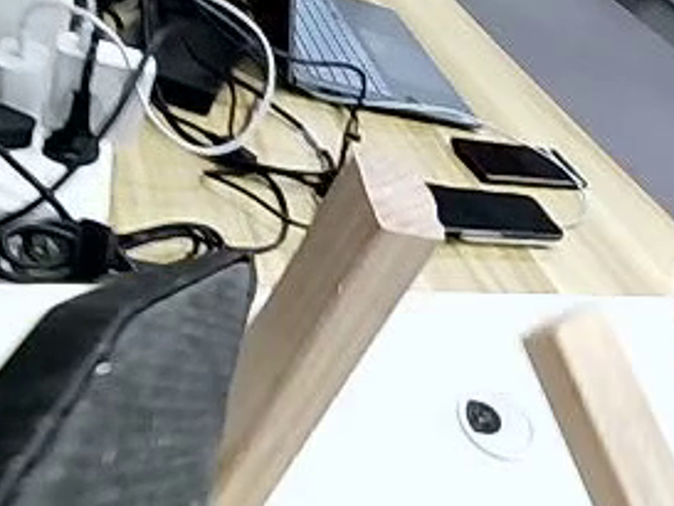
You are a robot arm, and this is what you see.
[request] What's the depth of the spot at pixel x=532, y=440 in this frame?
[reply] about 47.7 cm
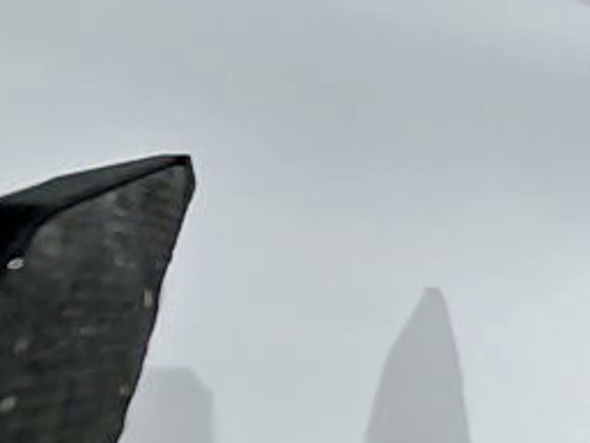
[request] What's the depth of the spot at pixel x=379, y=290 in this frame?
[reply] about 18.1 cm
